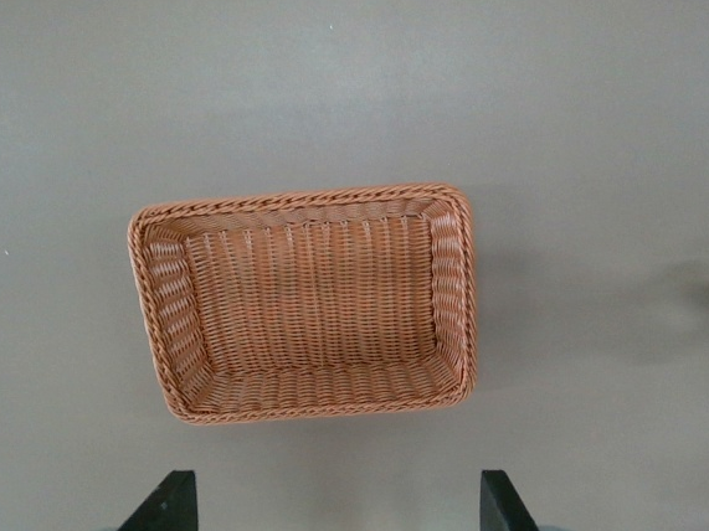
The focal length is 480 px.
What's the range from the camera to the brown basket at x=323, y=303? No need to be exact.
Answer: 554 millimeters
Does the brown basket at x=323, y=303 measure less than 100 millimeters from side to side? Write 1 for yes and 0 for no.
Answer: 0
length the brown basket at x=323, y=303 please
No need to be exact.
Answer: 339 millimeters
